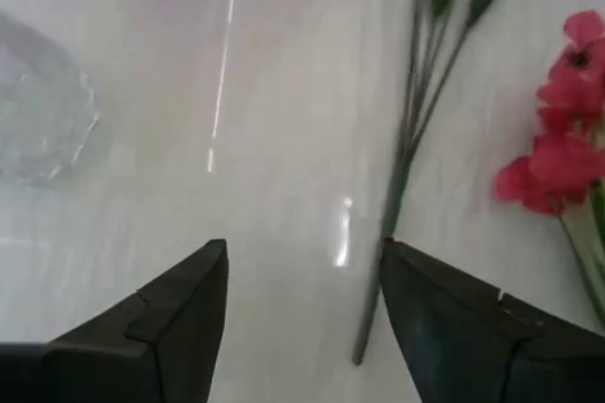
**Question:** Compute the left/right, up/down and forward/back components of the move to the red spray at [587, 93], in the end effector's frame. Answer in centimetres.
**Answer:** 11.9 to the right / 3.4 up / 7.4 forward

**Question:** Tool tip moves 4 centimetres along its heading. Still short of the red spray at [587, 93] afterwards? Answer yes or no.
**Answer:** yes

